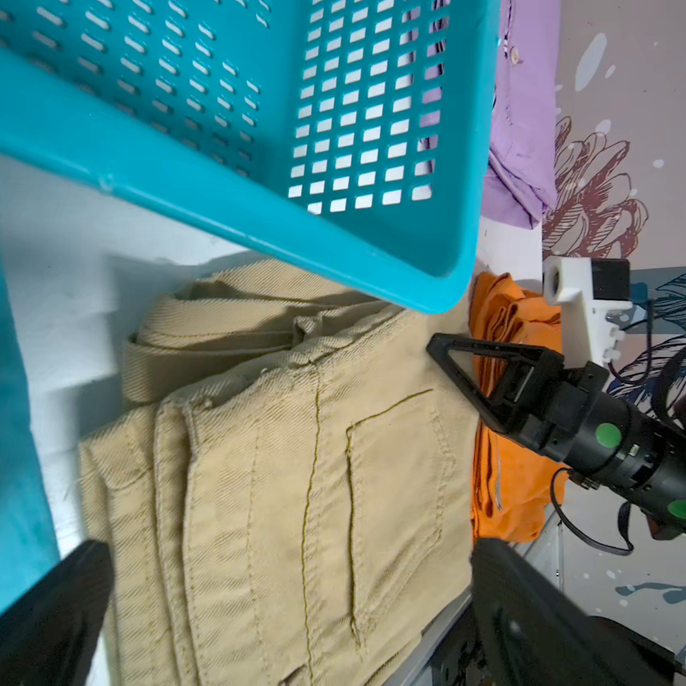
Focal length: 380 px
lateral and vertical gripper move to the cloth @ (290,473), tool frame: left 0.1 inches, then down 2.6 inches
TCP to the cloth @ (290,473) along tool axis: 3.5 inches
